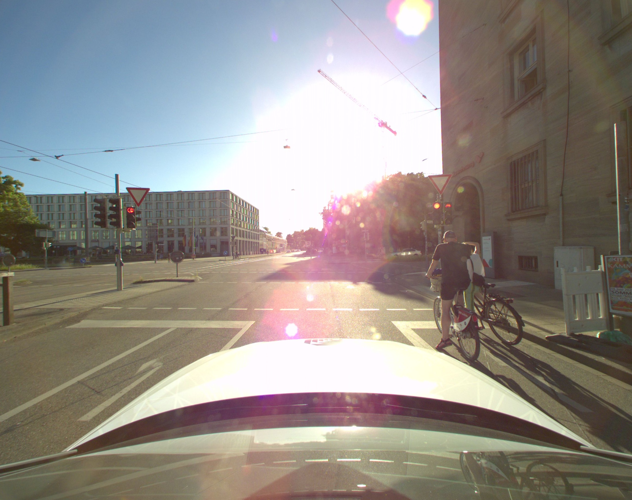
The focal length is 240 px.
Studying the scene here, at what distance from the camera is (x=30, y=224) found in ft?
120

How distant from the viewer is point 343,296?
7.96 metres

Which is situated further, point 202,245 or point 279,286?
point 202,245

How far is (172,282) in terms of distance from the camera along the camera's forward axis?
11123 millimetres

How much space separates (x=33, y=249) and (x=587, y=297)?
196ft

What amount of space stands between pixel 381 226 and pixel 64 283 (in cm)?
3894

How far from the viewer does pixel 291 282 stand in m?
11.4

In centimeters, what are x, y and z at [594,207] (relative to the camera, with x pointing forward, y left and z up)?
(645, -748, 110)

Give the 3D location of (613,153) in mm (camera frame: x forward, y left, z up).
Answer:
(3595, -4459, 1424)

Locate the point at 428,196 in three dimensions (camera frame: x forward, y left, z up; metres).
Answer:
(42.16, -19.25, 9.11)

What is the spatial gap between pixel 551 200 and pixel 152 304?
12834mm

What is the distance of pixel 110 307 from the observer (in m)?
6.53

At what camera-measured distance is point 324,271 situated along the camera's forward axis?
16.7 m

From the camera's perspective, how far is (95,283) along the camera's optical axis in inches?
489

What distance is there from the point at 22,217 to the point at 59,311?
1967 inches

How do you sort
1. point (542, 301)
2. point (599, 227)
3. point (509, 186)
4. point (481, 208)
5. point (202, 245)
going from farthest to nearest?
point (202, 245)
point (481, 208)
point (509, 186)
point (599, 227)
point (542, 301)

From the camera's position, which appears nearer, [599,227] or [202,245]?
[599,227]

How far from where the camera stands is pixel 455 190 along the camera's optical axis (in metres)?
13.1

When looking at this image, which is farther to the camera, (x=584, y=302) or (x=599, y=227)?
(x=599, y=227)

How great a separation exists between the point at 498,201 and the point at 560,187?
2.61m

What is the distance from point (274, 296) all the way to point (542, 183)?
9.70 meters

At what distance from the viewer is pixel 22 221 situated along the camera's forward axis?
36.4 metres

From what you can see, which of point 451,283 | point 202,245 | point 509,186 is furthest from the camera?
point 202,245
